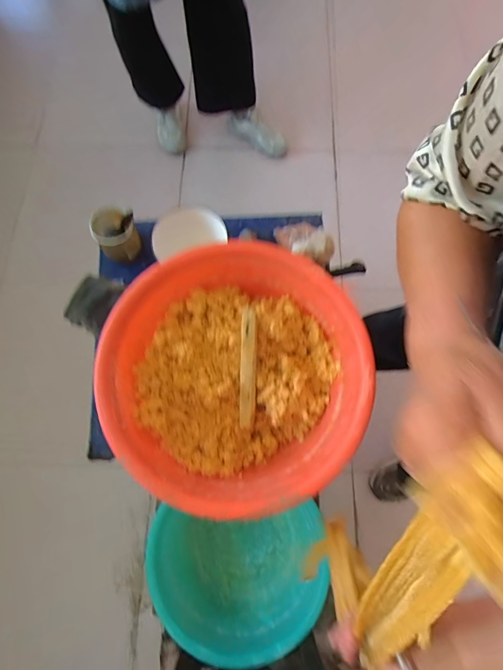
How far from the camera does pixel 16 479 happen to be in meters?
1.167

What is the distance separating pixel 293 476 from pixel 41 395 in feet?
3.215

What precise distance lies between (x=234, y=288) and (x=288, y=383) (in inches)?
8.16

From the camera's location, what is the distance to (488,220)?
27.7 centimetres

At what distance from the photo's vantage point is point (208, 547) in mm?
1029

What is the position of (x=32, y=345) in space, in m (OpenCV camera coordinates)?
(-0.721, 0.034, 1.178)

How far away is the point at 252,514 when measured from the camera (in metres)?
0.510

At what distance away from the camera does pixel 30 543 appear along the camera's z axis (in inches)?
44.39

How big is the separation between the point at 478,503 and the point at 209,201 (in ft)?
5.270

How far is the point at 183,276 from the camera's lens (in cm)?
63.8

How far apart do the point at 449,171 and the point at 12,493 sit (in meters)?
1.431

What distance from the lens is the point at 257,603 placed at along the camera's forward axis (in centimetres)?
96.4

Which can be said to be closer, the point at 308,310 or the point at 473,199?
the point at 473,199

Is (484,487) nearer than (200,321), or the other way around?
(484,487)

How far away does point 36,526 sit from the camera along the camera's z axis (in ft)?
3.760

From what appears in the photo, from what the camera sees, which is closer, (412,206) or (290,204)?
(412,206)

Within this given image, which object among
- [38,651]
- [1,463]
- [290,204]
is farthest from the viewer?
[290,204]

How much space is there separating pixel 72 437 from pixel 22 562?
391 millimetres

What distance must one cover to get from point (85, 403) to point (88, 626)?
0.644m

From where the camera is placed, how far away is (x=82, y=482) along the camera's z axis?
1.186m

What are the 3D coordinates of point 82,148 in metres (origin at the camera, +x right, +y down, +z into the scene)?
(-0.731, -0.809, 1.549)

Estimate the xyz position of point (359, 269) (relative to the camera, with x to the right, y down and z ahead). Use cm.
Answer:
(24.1, -14.7, 79.7)

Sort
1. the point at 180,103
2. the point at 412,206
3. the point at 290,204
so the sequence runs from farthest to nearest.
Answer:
the point at 290,204
the point at 180,103
the point at 412,206
